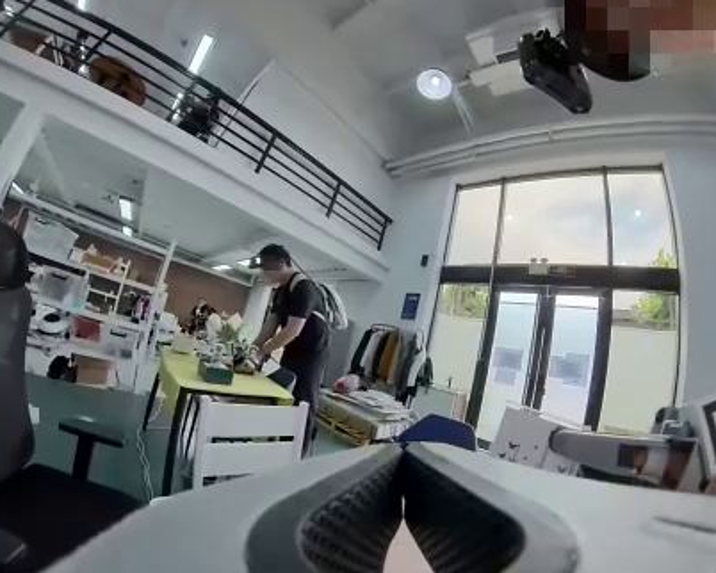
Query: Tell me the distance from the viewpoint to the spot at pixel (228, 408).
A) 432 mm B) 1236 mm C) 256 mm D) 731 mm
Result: D) 731 mm
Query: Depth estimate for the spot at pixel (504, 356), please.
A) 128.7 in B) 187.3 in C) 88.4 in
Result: A) 128.7 in
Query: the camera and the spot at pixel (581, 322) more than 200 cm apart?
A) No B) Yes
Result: B) Yes
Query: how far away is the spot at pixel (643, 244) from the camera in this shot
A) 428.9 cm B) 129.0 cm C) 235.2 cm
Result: C) 235.2 cm
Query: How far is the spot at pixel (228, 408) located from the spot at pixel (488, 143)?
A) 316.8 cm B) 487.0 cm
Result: B) 487.0 cm
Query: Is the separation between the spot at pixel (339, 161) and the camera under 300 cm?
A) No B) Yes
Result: A) No
